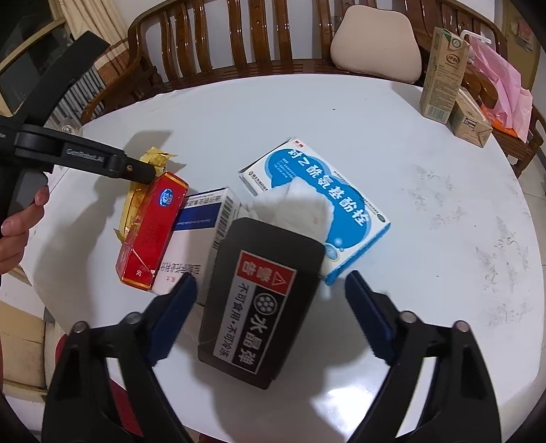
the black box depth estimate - 3.8 inches
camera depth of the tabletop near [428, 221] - 5.7 inches
